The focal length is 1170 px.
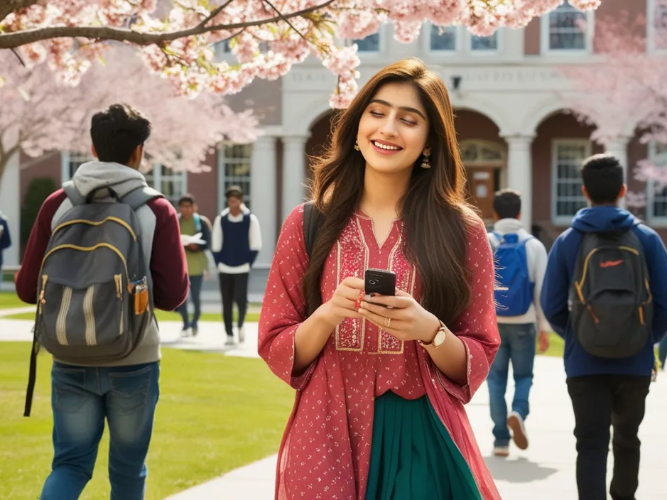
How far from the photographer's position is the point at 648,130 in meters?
30.0

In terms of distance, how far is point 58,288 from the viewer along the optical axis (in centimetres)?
428

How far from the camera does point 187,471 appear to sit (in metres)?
6.86

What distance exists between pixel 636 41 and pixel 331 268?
83.3ft

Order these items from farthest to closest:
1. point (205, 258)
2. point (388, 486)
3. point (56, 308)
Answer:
point (205, 258)
point (56, 308)
point (388, 486)

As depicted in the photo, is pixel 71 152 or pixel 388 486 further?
pixel 71 152

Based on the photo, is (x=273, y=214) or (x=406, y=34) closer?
(x=406, y=34)

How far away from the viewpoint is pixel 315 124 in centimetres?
3232

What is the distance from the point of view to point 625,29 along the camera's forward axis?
27.4m

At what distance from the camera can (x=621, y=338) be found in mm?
5323

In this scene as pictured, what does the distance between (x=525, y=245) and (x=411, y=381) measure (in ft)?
16.1

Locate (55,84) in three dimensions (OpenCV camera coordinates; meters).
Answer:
(-5.94, -3.55, 25.17)

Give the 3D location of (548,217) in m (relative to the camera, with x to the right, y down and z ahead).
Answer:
(5.64, -0.85, 30.80)

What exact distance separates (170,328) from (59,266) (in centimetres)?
1209

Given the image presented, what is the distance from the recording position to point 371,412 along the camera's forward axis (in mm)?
3011

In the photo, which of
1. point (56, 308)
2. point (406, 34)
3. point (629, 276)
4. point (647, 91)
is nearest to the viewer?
point (56, 308)

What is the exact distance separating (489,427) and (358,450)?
19.7 ft

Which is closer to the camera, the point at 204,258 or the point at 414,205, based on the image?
the point at 414,205

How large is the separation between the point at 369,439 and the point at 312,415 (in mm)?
161

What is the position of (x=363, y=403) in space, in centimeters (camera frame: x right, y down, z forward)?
(8, 39, 302)

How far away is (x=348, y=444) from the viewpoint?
3.00m

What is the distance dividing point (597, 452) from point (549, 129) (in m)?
26.4

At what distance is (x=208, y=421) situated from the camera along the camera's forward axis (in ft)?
28.4
